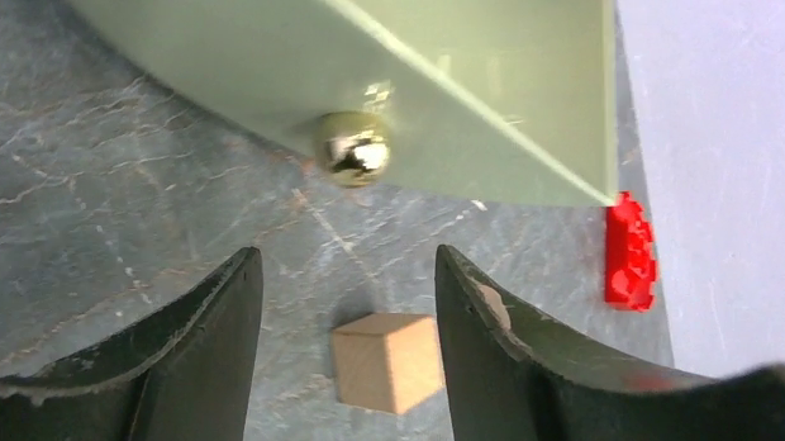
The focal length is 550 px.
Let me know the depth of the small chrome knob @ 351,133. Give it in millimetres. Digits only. 148
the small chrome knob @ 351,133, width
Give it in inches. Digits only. 0.8
